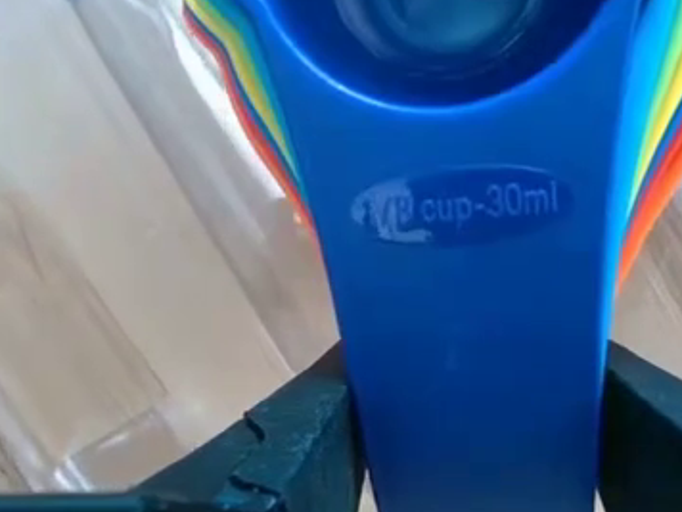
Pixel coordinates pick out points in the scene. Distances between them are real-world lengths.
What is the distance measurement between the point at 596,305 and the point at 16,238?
0.161 metres

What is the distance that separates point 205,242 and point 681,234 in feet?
0.420

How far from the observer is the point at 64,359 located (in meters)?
0.187

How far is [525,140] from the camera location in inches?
2.75

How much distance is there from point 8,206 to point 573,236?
161mm

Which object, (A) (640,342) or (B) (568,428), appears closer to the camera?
(B) (568,428)

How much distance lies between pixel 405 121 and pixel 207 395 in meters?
0.132

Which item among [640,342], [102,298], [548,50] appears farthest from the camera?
[102,298]

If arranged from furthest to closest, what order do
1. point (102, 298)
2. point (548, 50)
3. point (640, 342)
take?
point (102, 298) → point (640, 342) → point (548, 50)

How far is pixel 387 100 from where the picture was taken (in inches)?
2.80

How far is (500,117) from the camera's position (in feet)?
0.227

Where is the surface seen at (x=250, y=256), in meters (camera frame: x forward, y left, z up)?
(0.173, 0.024, 0.000)

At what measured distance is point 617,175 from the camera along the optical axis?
0.231ft

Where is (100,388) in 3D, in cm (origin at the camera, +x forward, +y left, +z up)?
(18.6, 6.8, -3.8)

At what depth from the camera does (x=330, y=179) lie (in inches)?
2.97

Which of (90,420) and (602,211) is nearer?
(602,211)

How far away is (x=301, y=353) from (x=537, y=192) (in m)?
0.114

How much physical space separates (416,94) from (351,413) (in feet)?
0.138

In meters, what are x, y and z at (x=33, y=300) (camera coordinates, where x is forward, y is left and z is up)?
(0.185, 0.085, -0.012)

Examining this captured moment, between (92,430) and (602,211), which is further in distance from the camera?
(92,430)

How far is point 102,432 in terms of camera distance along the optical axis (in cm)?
18.9

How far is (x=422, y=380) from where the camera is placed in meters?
0.086

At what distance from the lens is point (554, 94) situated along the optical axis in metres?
0.067
